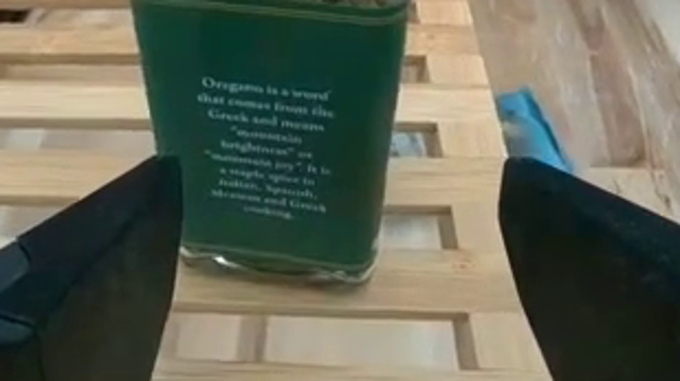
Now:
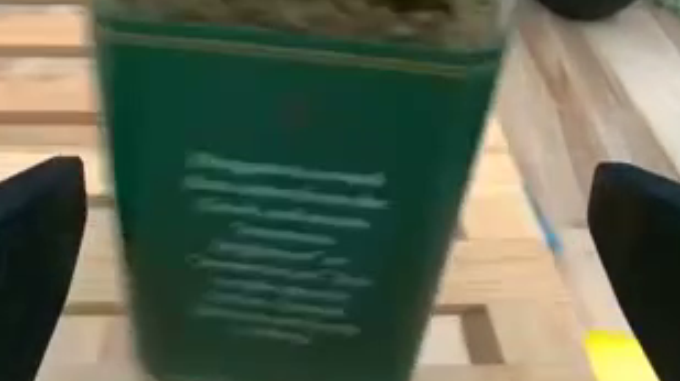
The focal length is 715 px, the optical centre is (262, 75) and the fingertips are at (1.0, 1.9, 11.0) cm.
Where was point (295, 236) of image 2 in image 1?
[274, 137]
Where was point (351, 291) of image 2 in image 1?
[316, 178]
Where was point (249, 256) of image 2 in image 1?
[243, 152]
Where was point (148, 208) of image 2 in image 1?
[172, 119]
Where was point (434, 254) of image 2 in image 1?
[377, 151]
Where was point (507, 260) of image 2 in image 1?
[474, 173]
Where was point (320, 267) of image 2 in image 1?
[293, 160]
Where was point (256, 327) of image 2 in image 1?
[253, 206]
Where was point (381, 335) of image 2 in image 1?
[342, 213]
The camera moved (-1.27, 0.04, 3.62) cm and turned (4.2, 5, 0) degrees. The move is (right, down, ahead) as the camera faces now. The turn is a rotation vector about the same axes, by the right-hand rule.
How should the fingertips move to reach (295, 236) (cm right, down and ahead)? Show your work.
In image 1: (274, 137)
Lens distortion: small
With the camera's turn undone = (274, 137) rotated by (-4.2, -5, 0) degrees = (211, 190)
Shift in x = 211 - 295 = -84 px
Pixels from centre = 211 - 262 = -51 px
Depth = (focal length * move right - pixels from centre * move ahead) / shift = (715 * (-1.27) - (-51) * 3.62) / (-84) = (-908.05 - (-184.62)) / (-84) = -723.43 / (-84) = 8.6 cm
Right of the camera = (x - centre x) * depth / focal length = (295 - 262) * 8.6 / 715 = 0.4 cm
Down from the camera = (y - centre y) * depth / focal length = (236 - 75) * 8.6 / 715 = 1.9 cm
From the fingertips = (right, down, depth) - fingertips = (0.4, 1.9, 8.6) - (1.0, 1.9, 11.0) = (-0.6, 0.0, -2.4) cm
Would the fingertips close on that exact spot? yes
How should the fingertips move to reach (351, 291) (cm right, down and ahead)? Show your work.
In image 1: (316, 178)
Lens distortion: small
With the camera's turn undone = (316, 178) rotated by (-4.2, -5, 0) degrees = (254, 232)
Shift in x = 254 - 351 = -97 px
Pixels from centre = 254 - 262 = -8 px
Depth = (focal length * move right - pixels from centre * move ahead) / shift = (715 * (-1.27) - (-8) * 3.62) / (-97) = (-908.05 - (-28.96)) / (-97) = -879.09 / (-97) = 9.1 cm
Right of the camera = (x - centre x) * depth / focal length = (351 - 262) * 9.1 / 715 = 1.1 cm
Down from the camera = (y - centre y) * depth / focal length = (291 - 75) * 9.1 / 715 = 2.7 cm
From the fingertips = (right, down, depth) - fingertips = (1.1, 2.7, 9.1) - (1.0, 1.9, 11.0) = (0.1, 0.8, -1.9) cm
Would the fingertips close on that exact spot? yes
